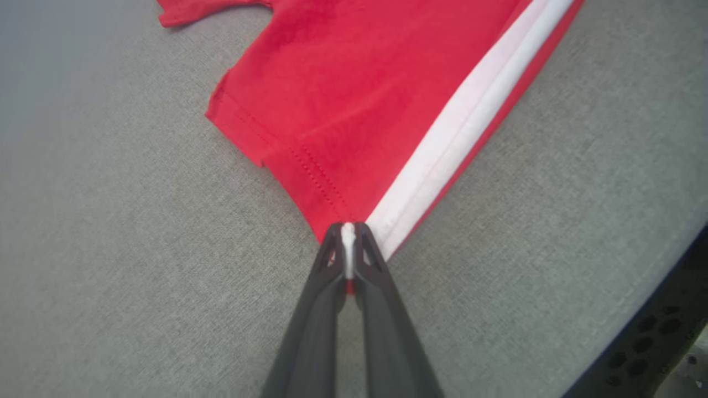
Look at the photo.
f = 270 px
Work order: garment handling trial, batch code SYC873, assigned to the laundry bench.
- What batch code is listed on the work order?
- The batch code listed is SYC873.
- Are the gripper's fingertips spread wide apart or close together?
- Close together
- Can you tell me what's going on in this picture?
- A dark two-fingered gripper is at the corner of a red piece of clothing with a white stripe, lying on a grey textured surface.
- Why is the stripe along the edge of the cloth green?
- The stripe along the cloth is actually white, not green.
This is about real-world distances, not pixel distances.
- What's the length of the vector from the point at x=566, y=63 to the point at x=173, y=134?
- 228 millimeters
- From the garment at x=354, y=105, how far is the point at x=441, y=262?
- 91 millimeters
